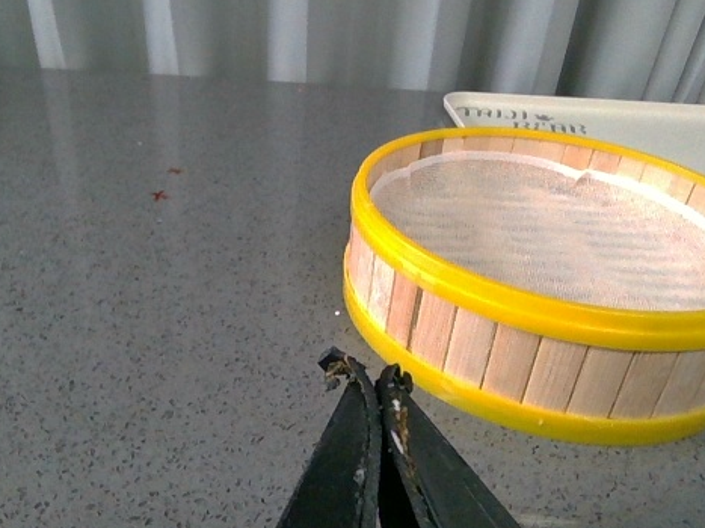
- viewer distance to pixel [444, 24]: 0.703 m
- closer to viewer pixel [129, 115] vs pixel [654, 160]: pixel [654, 160]
- farther one between pixel [527, 352] and pixel [124, 202]: pixel [124, 202]
- which farther pixel [195, 207] or pixel [473, 64]: pixel [473, 64]
- true distance pixel [444, 24] to pixel [124, 202]: 0.450 m
